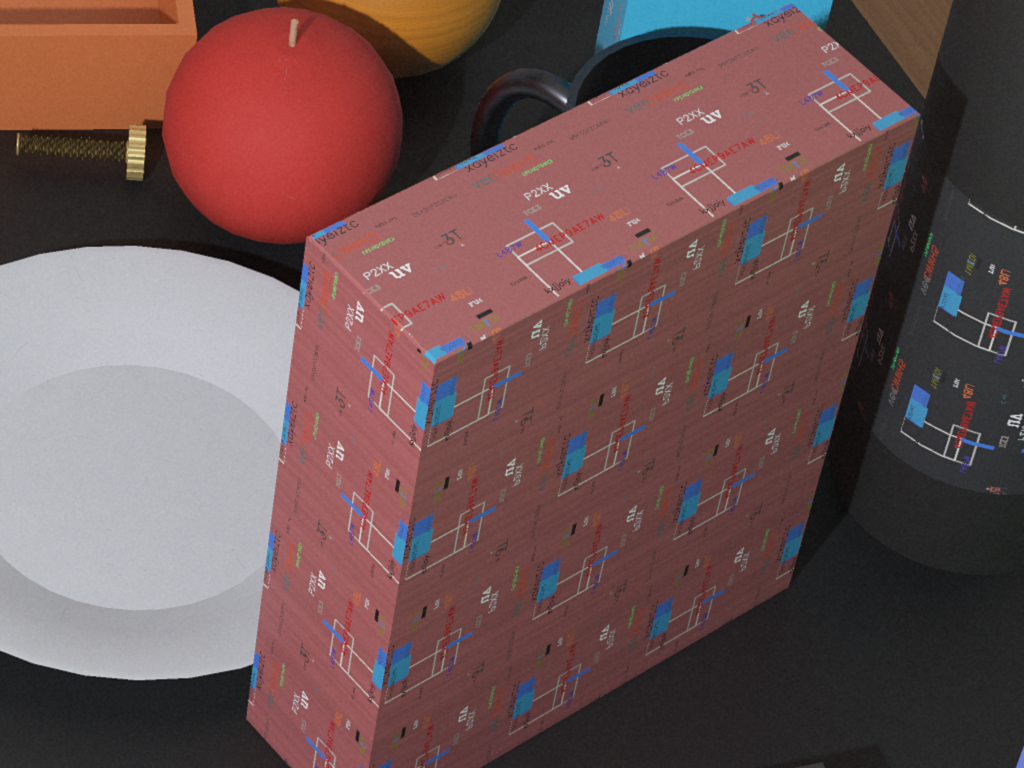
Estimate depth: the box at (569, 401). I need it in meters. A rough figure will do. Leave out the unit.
1.1

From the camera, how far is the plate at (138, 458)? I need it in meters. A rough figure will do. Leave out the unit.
1.3

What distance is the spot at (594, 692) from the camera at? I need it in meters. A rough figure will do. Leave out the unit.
1.2

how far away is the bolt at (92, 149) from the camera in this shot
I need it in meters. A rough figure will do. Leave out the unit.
1.3

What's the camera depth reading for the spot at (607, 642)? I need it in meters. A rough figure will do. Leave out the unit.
1.2

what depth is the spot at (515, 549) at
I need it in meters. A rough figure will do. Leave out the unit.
1.1

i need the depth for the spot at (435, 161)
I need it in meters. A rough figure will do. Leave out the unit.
1.4

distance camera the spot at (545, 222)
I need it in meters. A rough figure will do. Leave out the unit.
1.1

